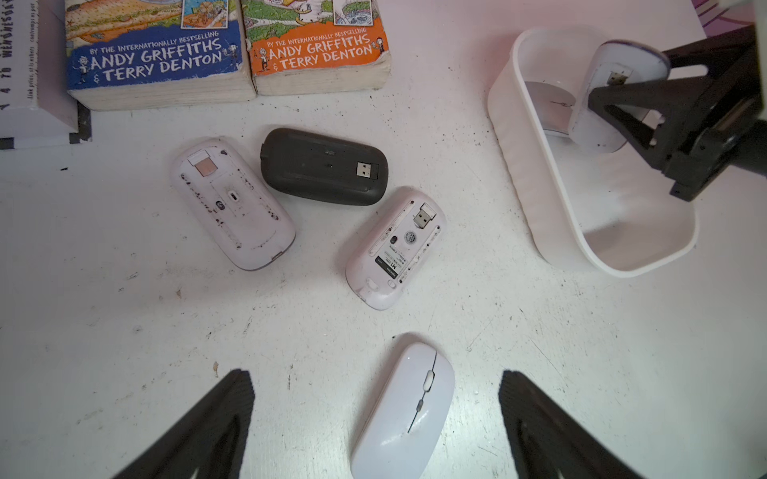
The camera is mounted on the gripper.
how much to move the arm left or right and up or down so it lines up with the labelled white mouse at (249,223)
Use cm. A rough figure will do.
11 to the left; 0 up
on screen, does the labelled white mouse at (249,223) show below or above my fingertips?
above
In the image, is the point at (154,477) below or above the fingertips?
below
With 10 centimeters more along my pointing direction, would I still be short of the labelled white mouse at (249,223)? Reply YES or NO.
YES
